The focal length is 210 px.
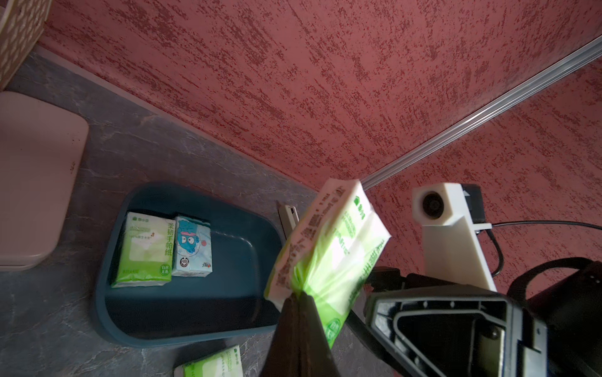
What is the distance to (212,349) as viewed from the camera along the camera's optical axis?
0.906ft

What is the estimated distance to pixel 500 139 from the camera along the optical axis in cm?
66.5

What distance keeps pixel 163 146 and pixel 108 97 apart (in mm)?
96

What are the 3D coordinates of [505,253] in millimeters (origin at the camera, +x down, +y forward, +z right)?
(174, 590, 577)

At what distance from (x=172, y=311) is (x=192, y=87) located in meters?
0.354

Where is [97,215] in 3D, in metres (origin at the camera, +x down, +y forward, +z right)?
(0.031, 0.245, -0.234)

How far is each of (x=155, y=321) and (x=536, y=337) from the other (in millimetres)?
324

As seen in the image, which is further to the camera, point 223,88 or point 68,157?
point 223,88

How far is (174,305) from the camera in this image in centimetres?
26.2

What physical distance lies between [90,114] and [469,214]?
1.488ft

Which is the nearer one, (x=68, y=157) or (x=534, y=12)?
(x=68, y=157)

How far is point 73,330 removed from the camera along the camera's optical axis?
19.3 cm

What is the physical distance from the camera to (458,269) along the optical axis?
0.538 feet

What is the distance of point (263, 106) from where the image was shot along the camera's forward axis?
476mm

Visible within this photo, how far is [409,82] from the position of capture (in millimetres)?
523

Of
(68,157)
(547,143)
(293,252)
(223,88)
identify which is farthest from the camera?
(547,143)

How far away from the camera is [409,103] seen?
0.584m
